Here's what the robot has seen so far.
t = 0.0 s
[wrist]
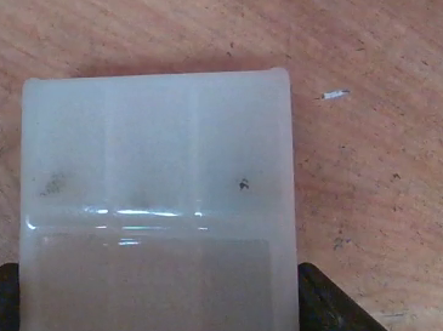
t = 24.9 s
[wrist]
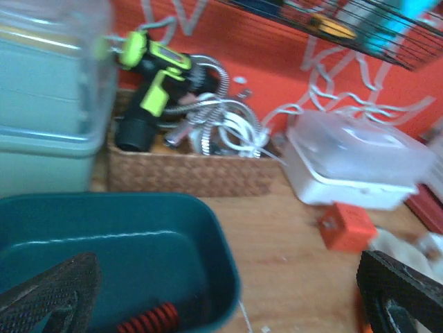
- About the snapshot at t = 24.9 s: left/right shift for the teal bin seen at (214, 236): left 16 mm
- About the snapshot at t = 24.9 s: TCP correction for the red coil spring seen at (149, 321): left 74 mm / down 166 mm
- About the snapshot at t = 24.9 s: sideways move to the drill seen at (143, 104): left 114 mm
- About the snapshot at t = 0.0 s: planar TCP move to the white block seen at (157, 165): left 0 mm / up 29 mm
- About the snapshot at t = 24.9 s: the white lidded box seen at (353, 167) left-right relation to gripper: right
